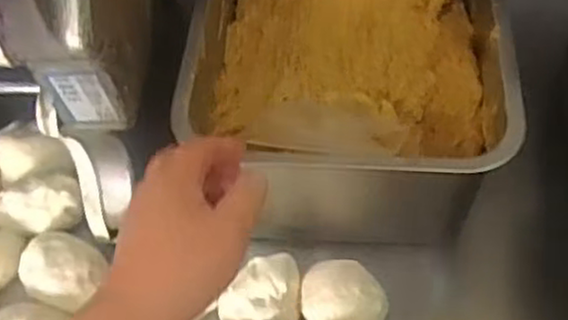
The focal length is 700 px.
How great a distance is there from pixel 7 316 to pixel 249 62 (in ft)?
0.981

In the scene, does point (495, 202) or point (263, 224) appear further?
point (495, 202)

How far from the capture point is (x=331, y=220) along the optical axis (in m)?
0.614

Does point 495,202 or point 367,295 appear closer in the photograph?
point 367,295

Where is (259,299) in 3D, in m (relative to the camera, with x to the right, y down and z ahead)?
(-0.018, 0.112, 0.563)

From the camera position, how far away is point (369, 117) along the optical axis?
1.858 ft

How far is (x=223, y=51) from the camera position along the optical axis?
0.664 m

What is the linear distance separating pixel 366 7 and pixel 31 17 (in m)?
0.344

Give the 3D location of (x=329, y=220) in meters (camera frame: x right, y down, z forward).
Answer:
(0.042, 0.054, 0.614)

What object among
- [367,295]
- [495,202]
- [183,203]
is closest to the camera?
[183,203]

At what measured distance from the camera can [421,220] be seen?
0.612 meters

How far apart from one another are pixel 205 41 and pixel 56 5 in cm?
18.4

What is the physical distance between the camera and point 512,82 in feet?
1.743

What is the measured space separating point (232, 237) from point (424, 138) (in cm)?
28.8

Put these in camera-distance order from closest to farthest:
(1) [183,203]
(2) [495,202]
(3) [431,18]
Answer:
(1) [183,203]
(3) [431,18]
(2) [495,202]

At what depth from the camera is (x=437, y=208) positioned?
0.606m

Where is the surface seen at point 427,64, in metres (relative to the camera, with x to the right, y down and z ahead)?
(0.132, -0.087, 0.635)

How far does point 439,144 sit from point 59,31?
317 millimetres

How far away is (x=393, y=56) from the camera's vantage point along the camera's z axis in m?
0.649

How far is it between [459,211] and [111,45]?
0.325m

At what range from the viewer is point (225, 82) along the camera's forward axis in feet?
2.110

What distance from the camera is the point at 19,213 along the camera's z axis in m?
0.630

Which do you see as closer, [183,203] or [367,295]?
[183,203]
